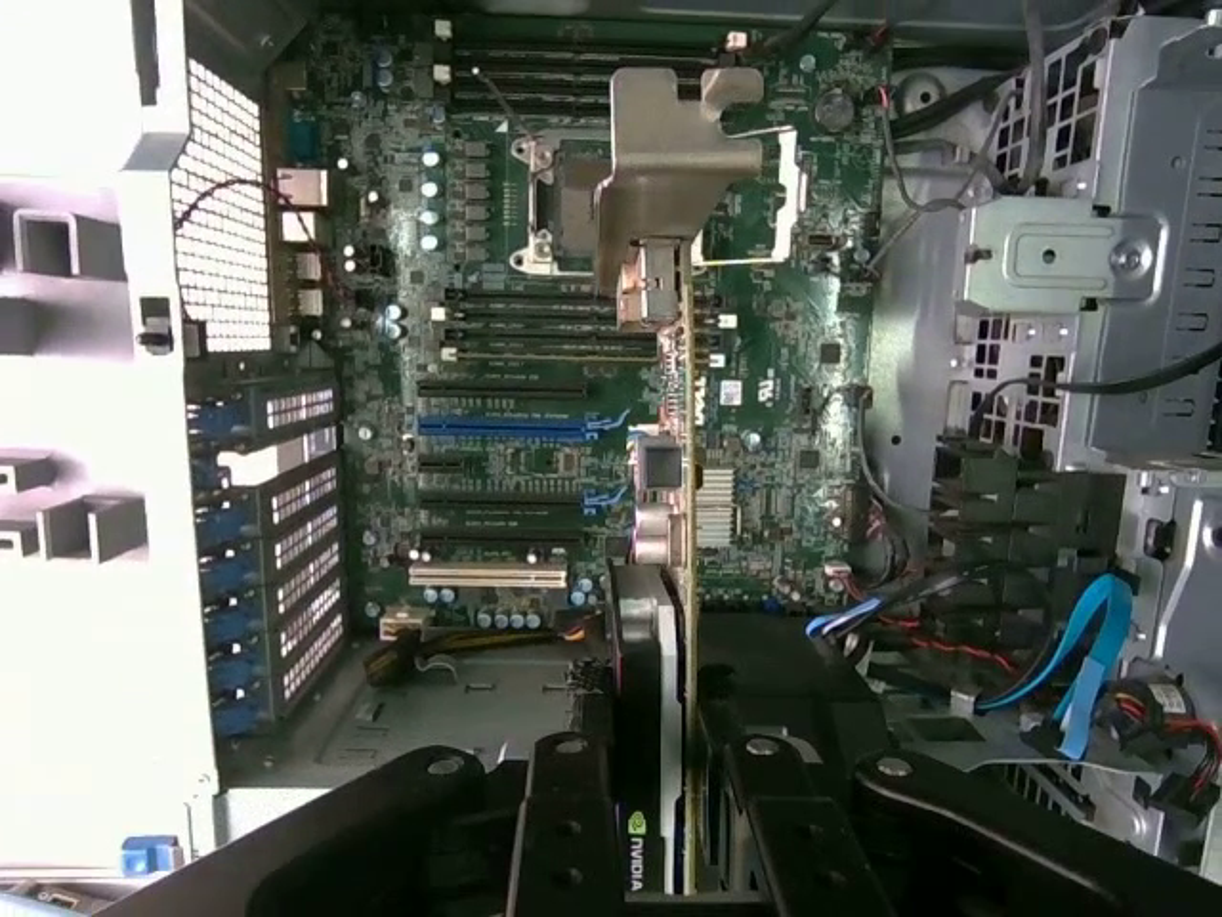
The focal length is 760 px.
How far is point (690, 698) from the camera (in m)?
0.13
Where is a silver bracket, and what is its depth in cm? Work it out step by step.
Position in the image: (1041, 256)
Endpoints: (963, 252), (1157, 261)
Size in the image = sqrt((1157 - 963)^2 + (261 - 252)^2) = 194 px
Real size ≈ 8.8 cm
Distance from the camera = focal length * real size / size in the image = 760 * 8.8 / 194 = 34.5 cm
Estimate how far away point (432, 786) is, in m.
0.09
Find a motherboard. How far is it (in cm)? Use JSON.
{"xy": [503, 396], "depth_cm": 40.1}
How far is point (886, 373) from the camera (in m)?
0.41
